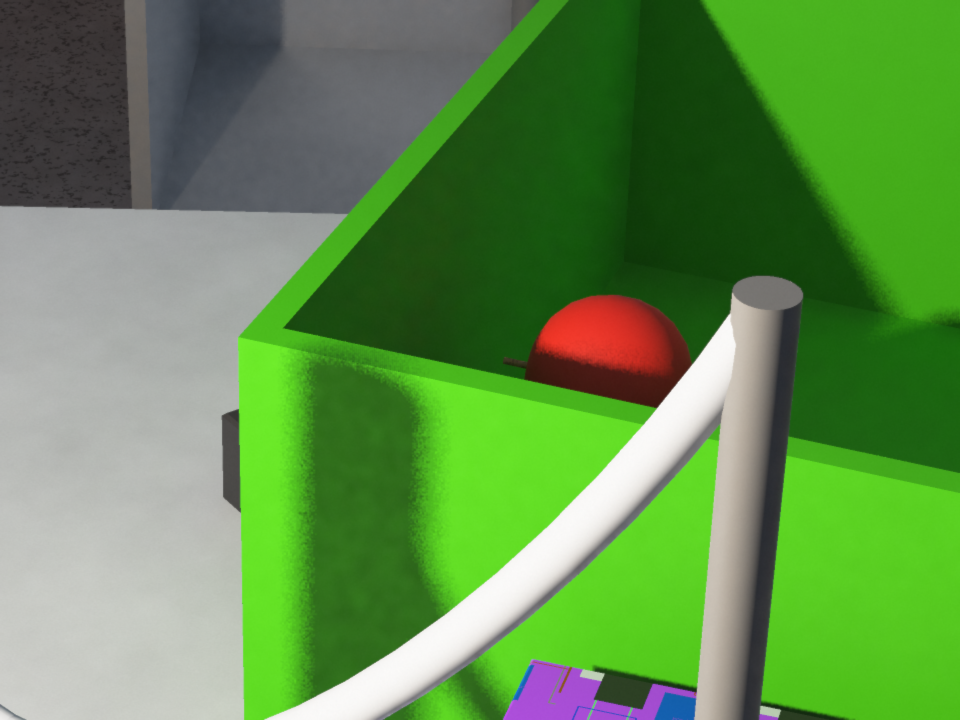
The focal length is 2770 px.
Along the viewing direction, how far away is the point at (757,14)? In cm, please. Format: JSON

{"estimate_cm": 116.3}

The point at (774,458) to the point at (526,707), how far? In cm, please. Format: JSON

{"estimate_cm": 29.2}

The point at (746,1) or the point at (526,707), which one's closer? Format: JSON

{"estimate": "point at (526,707)"}

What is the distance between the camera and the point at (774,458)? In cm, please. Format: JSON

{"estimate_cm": 53.6}

